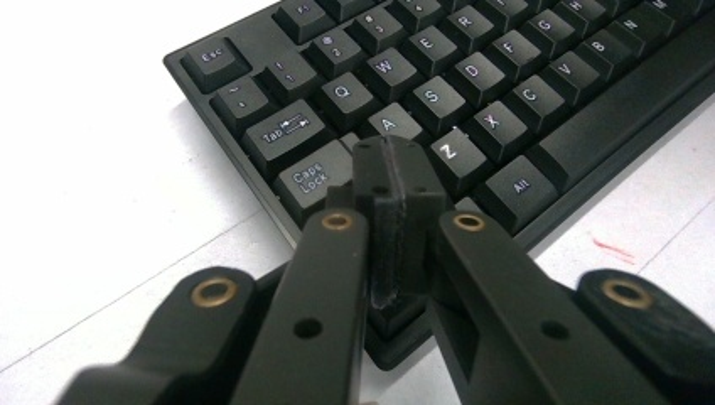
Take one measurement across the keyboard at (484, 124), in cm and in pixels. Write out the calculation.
True size ≈ 15.9 cm
Endpoints: (206, 124), (673, 124)
Size in pixels = 673 − 206 = 467 px
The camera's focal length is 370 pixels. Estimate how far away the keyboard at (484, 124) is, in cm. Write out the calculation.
Depth = focal length × true size ÷ size in pixels = 370 × 15.9 ÷ 467 = 12.6 cm
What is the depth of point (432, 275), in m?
0.082
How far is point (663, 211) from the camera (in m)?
0.127
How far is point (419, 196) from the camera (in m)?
0.079
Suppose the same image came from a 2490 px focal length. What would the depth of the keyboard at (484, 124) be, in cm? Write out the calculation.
Depth = focal length × true size ÷ size in pixels = 2490 × 15.9 ÷ 467 = 84.8 cm
